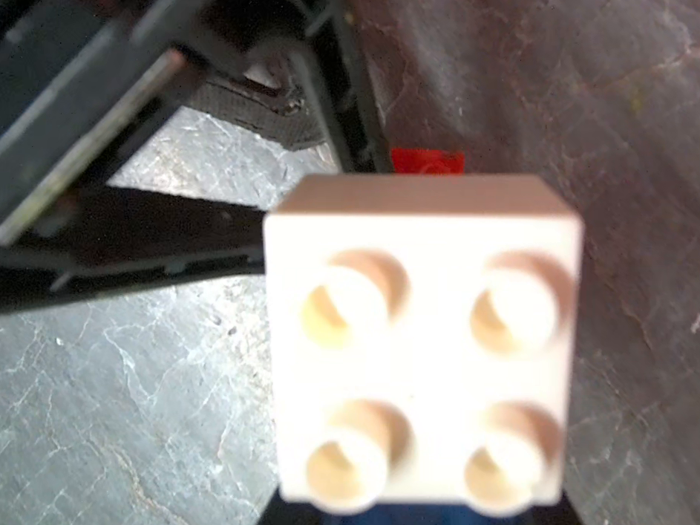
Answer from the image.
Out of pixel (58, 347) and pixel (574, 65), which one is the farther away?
pixel (58, 347)
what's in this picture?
a white toy building brick with four studs is close to the camera, with black framework, a bit of something red and a grey marbled surface behind it.
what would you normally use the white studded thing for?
building things in play
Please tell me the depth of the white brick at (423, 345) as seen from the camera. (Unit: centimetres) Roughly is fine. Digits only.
6
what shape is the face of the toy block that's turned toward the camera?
it's roughly square, with rounded studs sticking out of it.
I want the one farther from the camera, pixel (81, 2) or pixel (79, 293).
pixel (79, 293)
